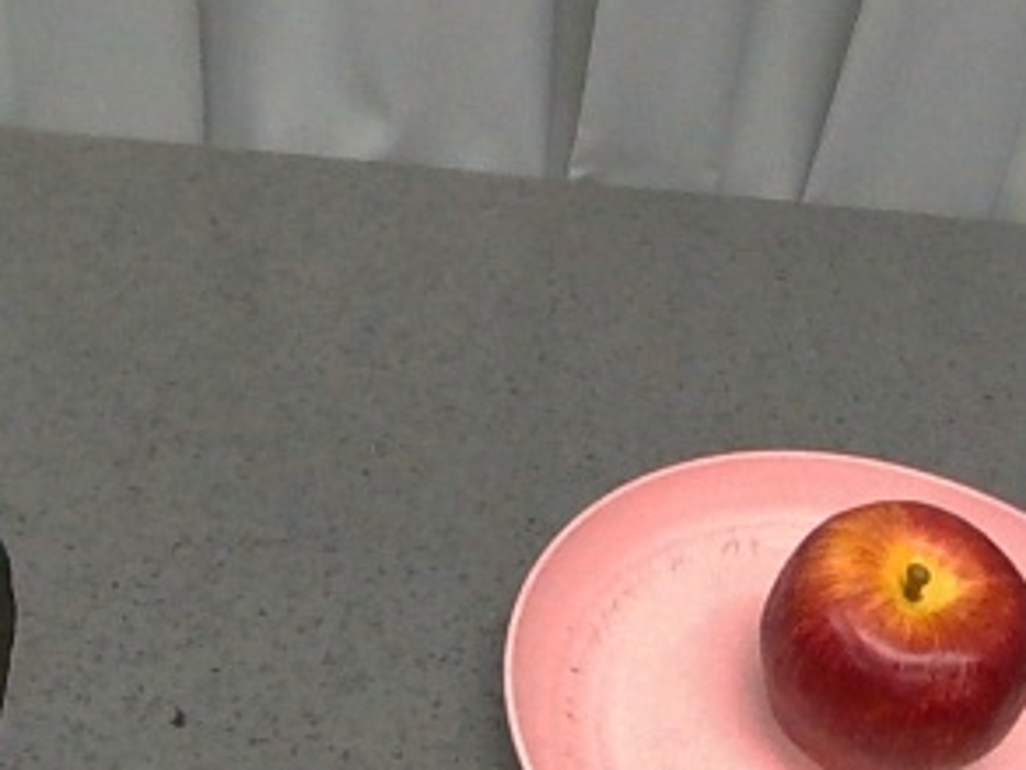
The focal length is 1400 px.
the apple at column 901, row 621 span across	8 cm
